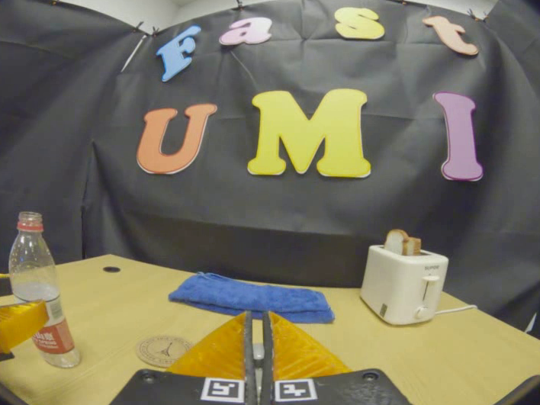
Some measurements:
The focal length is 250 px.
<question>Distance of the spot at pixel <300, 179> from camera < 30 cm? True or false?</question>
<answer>False</answer>
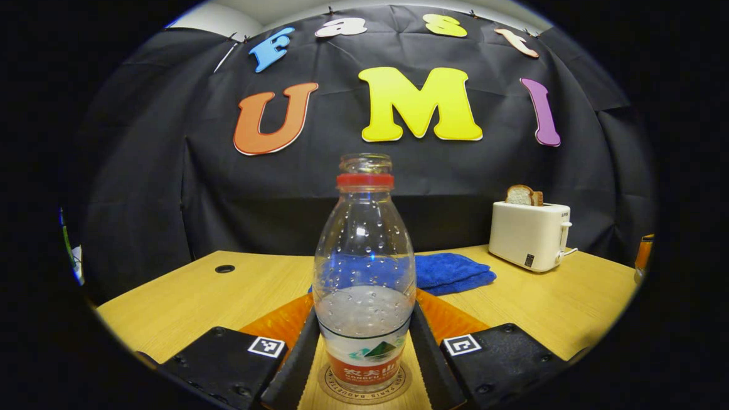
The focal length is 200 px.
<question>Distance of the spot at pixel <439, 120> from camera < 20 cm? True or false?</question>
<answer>False</answer>
